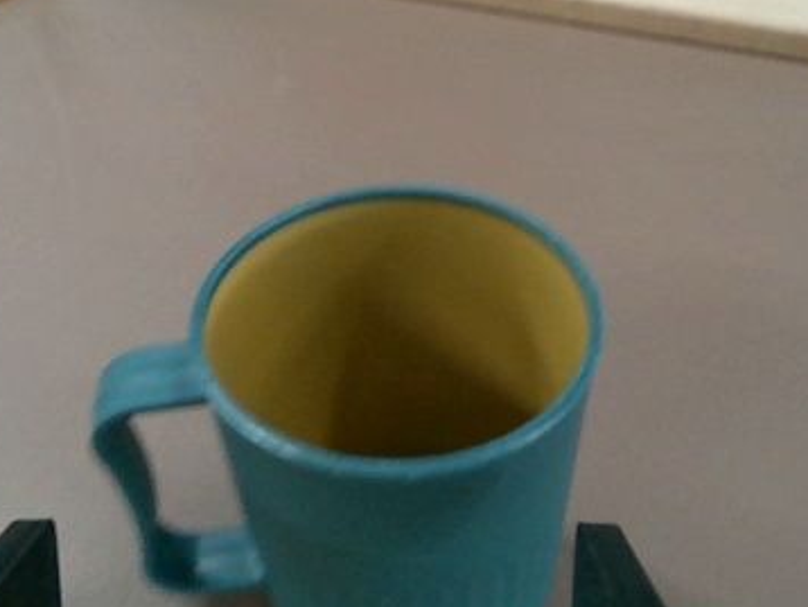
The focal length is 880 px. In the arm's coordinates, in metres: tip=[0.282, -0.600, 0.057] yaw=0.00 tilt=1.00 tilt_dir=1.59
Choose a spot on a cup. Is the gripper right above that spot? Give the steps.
Cup: pixel (391, 350)
Spot straight below the gripper: (315, 572)
Error right in the picture ≈ 0.016 m
Error up in the picture ≈ 0.070 m
Picture right, in the arm's axes = (cos(yaw), sin(yaw)) = (cos(0.00), sin(0.00)) = (1.000, 0.000)
Picture up, in the arm's axes = (-sin(yaw), cos(yaw)) = (0.000, 1.000)
Move = error right × picture right + error up × picture up = 0.016 × (1.000, 0.000) + 0.070 × (0.000, 1.000) = (0.016, 0.070) m
New position = tip + move = (0.282, -0.600) + (0.016, 0.070) = (0.298, -0.530) m
Length of the move = √(0.016² + 0.070²) = 0.072 m
Lined up (within 0.02 m)? 0.072 ≥ 0.02, so no
